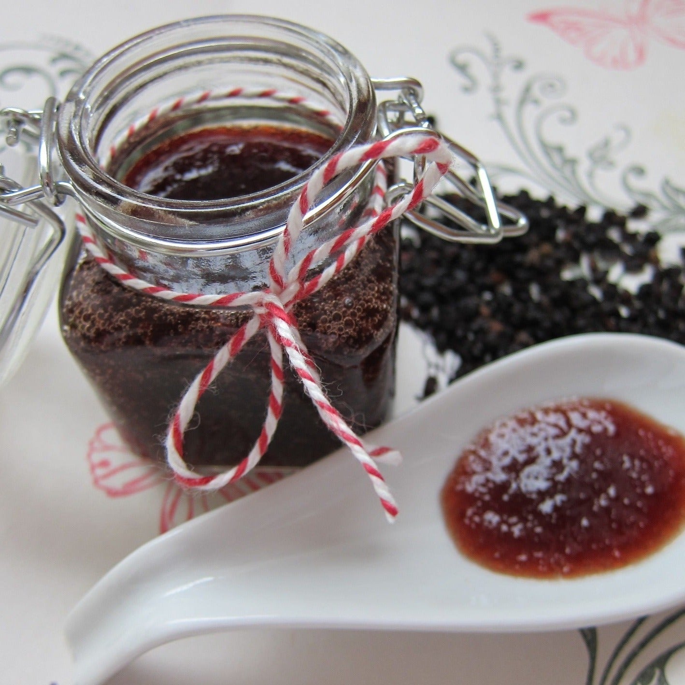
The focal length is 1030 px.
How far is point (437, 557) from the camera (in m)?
0.188
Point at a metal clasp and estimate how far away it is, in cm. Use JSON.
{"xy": [463, 188], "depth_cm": 18.8}
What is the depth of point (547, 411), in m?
0.204
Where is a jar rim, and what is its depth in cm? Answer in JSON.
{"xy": [118, 192], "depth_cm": 15.4}
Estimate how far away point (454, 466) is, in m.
0.199
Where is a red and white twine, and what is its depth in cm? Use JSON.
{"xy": [284, 301], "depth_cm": 15.8}
